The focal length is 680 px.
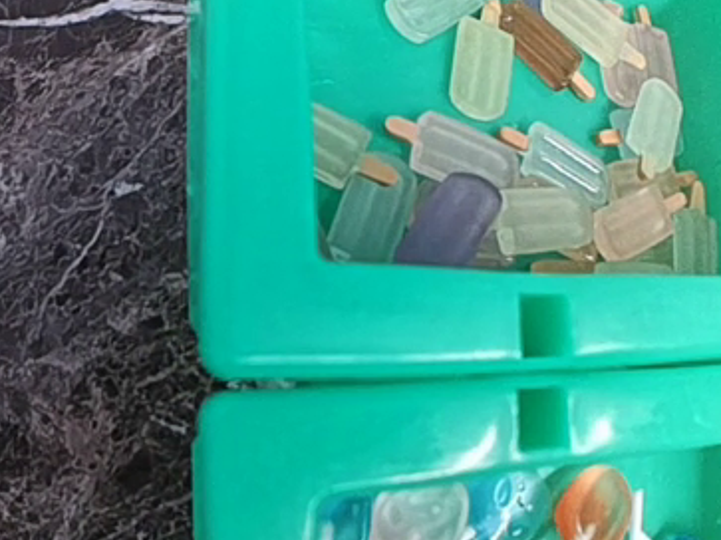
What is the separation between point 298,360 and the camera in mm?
60

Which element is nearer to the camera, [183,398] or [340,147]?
[340,147]

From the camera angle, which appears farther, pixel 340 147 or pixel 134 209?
pixel 134 209

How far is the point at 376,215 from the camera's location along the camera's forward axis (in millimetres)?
145

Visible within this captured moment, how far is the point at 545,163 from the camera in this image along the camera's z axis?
0.167m

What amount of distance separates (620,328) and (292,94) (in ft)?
0.146

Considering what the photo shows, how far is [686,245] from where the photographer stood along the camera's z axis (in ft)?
0.578

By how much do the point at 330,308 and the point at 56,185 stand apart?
16.9 cm

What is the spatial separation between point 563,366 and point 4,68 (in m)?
0.210

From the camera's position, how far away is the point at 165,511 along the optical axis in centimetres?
18.4

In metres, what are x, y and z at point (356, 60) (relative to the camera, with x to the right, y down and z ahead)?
(0.000, -0.049, 0.154)

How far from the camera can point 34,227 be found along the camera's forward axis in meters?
0.195

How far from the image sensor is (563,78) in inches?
6.83

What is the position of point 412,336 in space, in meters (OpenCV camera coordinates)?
(0.005, 0.006, 0.064)

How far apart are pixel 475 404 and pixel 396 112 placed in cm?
10.1

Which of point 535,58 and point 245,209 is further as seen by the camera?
point 535,58

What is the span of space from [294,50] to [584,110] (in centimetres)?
13.3

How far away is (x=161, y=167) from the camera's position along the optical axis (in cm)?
20.8

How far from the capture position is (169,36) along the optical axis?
220 millimetres

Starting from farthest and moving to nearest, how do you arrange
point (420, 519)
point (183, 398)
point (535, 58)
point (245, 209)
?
point (183, 398) → point (535, 58) → point (420, 519) → point (245, 209)

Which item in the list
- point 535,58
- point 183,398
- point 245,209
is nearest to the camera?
point 245,209

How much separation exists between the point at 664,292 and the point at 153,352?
15.4 centimetres

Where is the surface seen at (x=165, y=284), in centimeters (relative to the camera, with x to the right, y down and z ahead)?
(-5.9, 0.4, 20.0)
